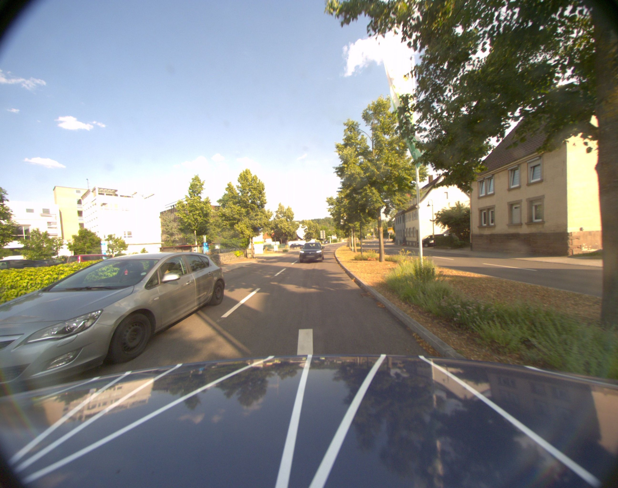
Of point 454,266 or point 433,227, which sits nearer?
point 454,266

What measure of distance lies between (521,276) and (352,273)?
6883mm

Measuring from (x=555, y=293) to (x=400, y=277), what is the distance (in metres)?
4.08

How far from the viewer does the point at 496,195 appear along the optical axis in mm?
18836

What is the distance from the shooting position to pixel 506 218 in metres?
17.9

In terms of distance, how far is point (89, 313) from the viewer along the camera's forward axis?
2.78 metres

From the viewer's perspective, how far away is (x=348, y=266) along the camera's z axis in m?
13.6

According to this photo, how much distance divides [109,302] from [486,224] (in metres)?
28.2

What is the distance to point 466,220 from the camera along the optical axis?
89.4ft

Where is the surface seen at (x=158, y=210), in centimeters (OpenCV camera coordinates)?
(-4383, -1034, 6263)

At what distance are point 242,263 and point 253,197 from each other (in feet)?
23.8

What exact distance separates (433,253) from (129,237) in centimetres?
6989

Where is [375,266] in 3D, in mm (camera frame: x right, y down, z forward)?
(3880, 1159, 12860)

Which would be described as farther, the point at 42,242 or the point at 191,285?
the point at 42,242

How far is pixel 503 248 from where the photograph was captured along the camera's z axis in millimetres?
18261

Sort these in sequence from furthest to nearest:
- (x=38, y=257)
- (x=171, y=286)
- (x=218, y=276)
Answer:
(x=38, y=257)
(x=218, y=276)
(x=171, y=286)

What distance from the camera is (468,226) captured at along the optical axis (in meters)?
26.9

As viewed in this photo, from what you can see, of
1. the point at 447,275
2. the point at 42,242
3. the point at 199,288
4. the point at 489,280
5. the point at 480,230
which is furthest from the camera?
the point at 42,242

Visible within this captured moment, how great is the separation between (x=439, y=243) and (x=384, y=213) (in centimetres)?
1896

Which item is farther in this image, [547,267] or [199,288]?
[547,267]

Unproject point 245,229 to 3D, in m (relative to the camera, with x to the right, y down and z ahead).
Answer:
(-6.30, -1.65, 21.16)

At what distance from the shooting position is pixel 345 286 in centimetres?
827

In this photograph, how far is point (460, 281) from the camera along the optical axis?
776 centimetres
